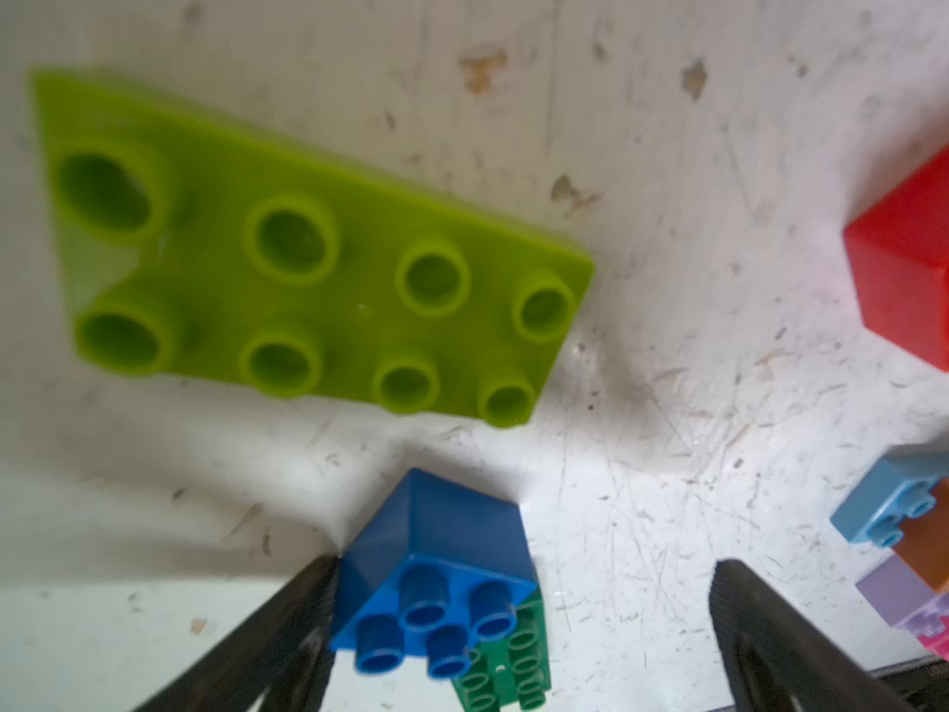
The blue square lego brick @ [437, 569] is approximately 4 centimeters in width.
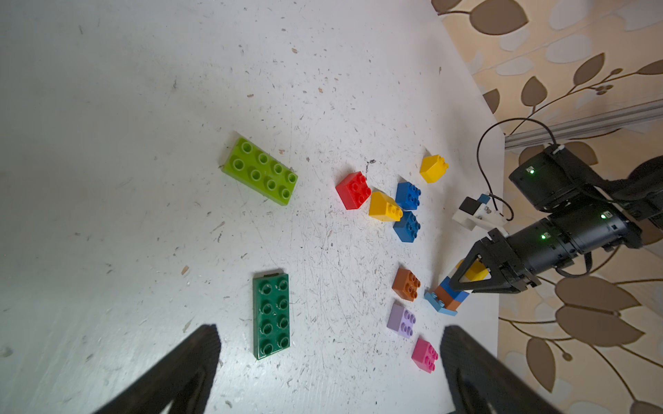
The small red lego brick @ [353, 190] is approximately 4 centimeters in width.
